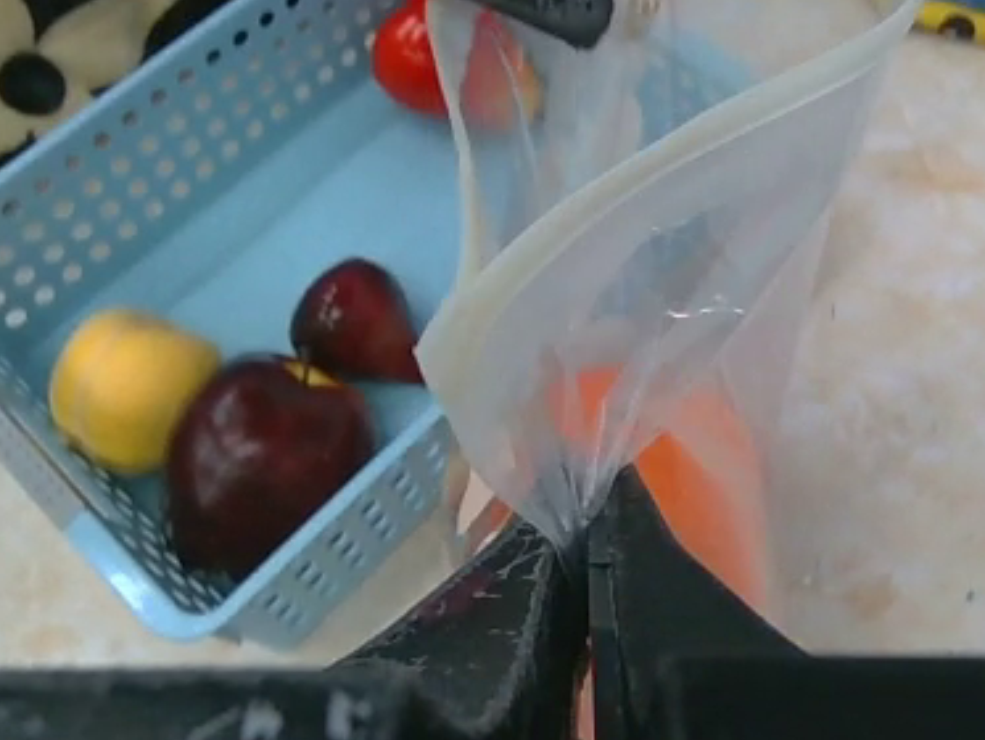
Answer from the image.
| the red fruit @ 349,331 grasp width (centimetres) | 4.6 |
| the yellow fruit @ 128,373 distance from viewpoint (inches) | 15.2 |
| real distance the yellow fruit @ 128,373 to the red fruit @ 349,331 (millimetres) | 83 |
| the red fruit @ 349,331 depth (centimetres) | 40.8 |
